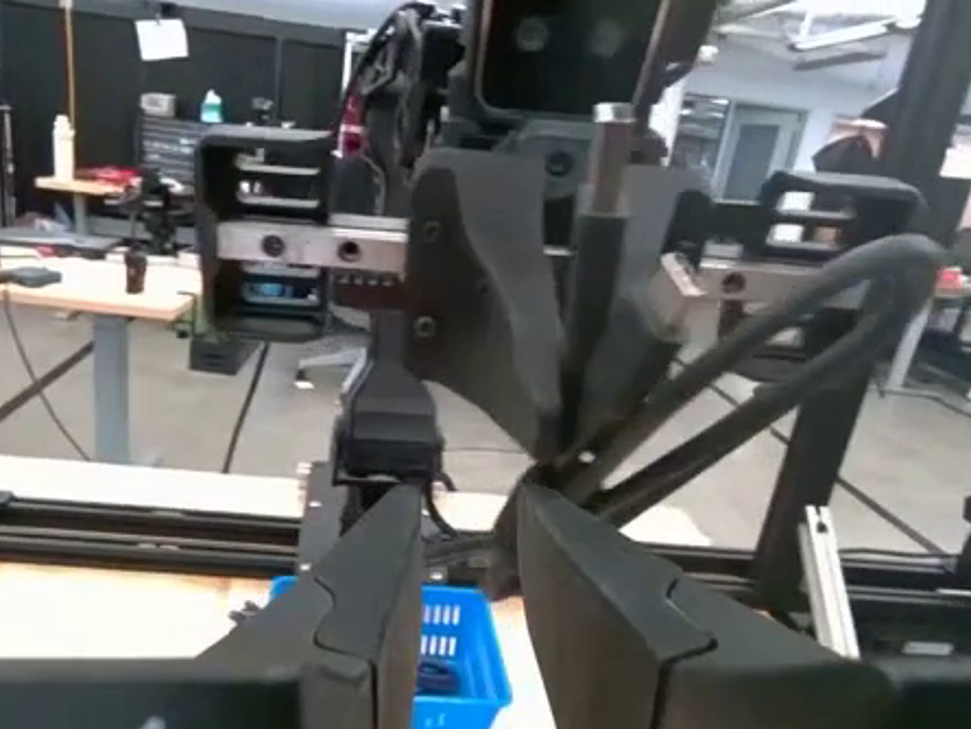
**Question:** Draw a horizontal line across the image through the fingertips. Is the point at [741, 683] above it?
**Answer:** No.

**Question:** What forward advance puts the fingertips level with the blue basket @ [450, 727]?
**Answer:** 9.0 in along the approach axis.

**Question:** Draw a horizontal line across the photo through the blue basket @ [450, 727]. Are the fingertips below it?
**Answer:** No.

